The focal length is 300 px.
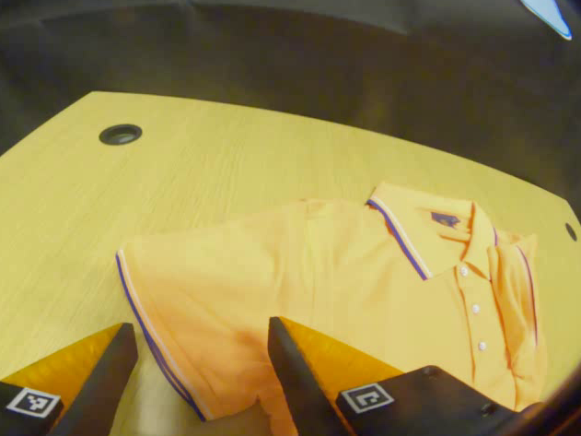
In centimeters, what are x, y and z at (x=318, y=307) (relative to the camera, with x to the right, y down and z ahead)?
(2.2, 6.8, 19.2)

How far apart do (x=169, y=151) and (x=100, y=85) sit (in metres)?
0.268

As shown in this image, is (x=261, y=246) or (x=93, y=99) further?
(x=93, y=99)

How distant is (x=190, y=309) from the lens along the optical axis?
16.6 cm

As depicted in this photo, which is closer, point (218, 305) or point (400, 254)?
point (218, 305)

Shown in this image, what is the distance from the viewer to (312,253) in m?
0.226

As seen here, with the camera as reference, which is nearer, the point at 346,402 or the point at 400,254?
the point at 346,402

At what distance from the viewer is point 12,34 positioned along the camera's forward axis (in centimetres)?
25.7

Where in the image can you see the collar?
[431, 227]

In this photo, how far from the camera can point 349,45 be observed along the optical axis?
1.077 feet

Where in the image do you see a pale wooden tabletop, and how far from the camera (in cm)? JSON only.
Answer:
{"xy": [26, 227], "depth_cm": 16.4}

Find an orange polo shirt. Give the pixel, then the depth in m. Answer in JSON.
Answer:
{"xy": [348, 284], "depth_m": 0.212}

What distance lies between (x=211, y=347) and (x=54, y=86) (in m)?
0.572

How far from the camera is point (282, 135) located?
0.367 metres

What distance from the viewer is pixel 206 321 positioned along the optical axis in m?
0.163

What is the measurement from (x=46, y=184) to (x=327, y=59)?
1.261 ft

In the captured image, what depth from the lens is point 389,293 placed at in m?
0.211

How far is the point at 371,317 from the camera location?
19.2 cm

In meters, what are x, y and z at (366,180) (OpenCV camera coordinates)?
(0.088, -0.046, 0.325)

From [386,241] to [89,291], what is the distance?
236mm
